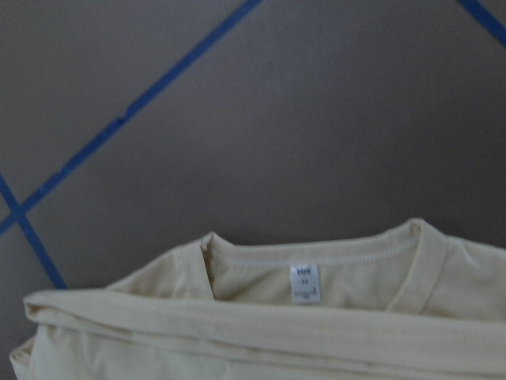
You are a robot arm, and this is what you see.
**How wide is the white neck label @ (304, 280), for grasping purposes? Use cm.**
2.0 cm

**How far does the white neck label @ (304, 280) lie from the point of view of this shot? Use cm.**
27.1 cm

